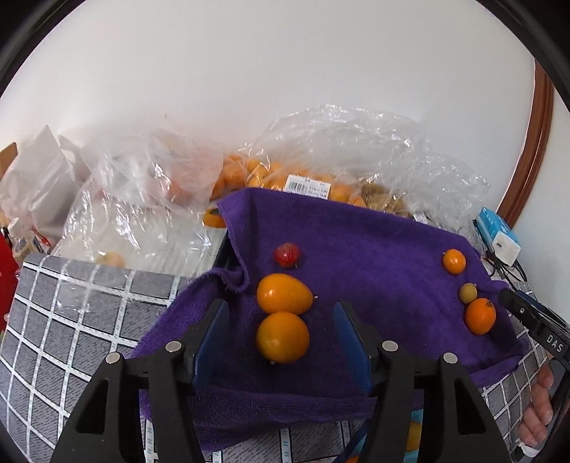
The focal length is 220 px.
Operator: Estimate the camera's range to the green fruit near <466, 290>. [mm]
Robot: About 188 mm from the camera.
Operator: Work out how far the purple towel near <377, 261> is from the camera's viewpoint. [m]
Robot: Around 0.224 m.
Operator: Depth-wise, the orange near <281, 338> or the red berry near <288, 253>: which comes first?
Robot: the orange
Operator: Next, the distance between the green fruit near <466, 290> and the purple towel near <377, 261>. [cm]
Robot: Best guess: 12.6 cm.
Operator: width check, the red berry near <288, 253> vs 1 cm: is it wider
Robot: Yes.
